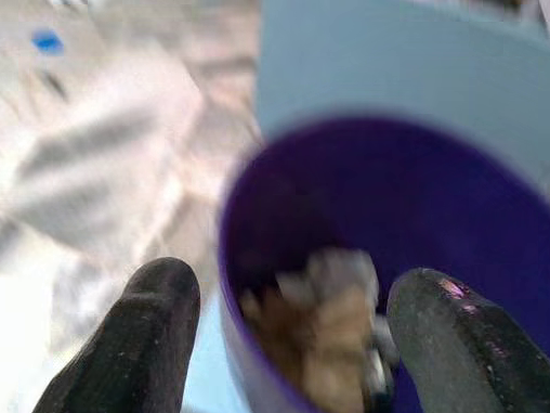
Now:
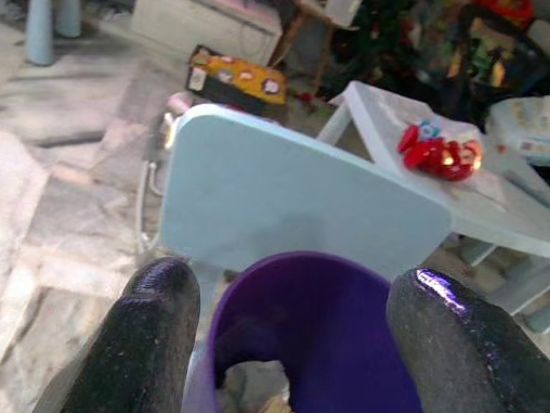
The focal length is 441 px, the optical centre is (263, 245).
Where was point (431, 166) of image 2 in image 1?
out of view
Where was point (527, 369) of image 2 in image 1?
on the gripper
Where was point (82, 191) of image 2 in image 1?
[232, 113]
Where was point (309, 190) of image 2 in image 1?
[406, 46]
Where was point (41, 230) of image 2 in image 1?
[194, 146]
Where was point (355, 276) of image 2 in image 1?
[443, 138]
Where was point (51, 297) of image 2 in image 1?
[194, 204]
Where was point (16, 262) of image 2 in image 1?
[170, 172]
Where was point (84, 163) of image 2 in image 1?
[239, 88]
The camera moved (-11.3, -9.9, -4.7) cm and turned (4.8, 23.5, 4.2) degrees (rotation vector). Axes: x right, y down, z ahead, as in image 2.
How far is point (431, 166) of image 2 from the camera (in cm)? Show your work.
Same point in image 1: out of view, so can't triangulate
Depth by eye: about 100.1 cm
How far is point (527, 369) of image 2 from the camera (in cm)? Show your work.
Same point in image 1: it moves with the camera, so can't triangulate
Depth by eye: about 6.3 cm
